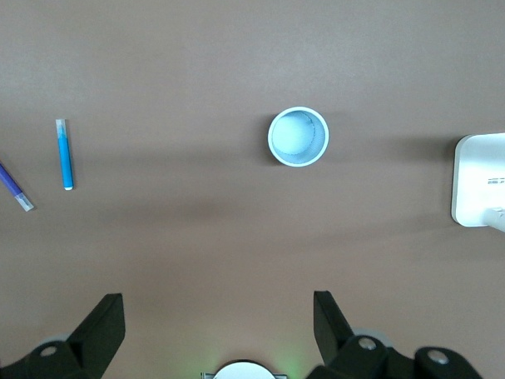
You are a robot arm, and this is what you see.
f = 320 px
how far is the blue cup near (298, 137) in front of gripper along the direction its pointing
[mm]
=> About 420 mm
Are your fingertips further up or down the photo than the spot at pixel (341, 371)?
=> Up
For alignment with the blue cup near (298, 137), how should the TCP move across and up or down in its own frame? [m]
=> Right by 0.117 m / up by 0.089 m
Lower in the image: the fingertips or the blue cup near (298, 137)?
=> The fingertips
